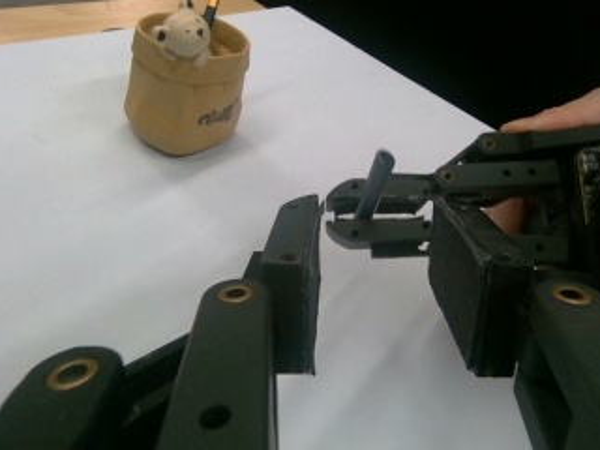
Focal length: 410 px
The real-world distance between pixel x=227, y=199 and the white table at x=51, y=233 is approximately 106 millimeters.
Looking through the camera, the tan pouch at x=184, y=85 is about 269 millimeters away.
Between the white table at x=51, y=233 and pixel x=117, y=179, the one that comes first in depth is the white table at x=51, y=233.
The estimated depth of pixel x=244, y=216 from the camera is 286 millimeters.
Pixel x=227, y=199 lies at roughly 292 millimeters from the camera.
